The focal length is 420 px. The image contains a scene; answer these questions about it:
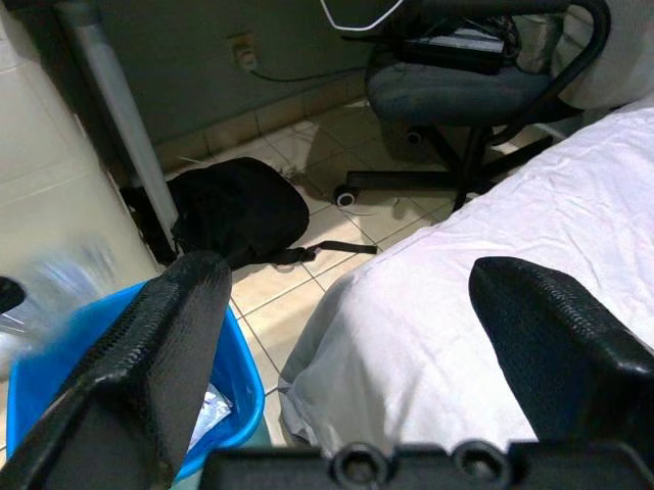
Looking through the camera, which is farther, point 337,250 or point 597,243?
point 337,250

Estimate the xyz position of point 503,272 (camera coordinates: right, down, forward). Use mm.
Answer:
(39, 7, 93)

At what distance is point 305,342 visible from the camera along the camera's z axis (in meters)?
0.442

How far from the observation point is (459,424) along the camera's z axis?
0.278m

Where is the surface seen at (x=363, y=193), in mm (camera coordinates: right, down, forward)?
(97, -129, 1126)

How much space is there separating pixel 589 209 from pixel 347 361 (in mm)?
290

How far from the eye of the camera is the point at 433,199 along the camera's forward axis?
1.080 m

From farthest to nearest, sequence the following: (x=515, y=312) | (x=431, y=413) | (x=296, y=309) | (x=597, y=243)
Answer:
1. (x=296, y=309)
2. (x=597, y=243)
3. (x=431, y=413)
4. (x=515, y=312)

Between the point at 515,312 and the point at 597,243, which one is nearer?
the point at 515,312

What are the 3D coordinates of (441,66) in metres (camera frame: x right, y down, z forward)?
(0.232, -0.353, 0.842)

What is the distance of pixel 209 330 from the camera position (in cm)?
8.5

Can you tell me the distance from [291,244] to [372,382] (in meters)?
0.721

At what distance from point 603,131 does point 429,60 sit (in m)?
0.424

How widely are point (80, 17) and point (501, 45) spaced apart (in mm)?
721

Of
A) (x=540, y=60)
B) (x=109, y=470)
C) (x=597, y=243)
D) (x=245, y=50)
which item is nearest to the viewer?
(x=109, y=470)

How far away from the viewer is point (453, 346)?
0.317m

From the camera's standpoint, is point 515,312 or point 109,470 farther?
point 515,312

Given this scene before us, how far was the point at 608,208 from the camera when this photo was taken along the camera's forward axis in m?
0.415

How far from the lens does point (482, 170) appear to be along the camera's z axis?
936mm

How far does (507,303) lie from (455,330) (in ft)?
0.831

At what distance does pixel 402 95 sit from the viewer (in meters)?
0.773

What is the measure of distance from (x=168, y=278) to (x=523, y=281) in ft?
0.230

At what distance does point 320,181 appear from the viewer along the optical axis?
3.896 ft
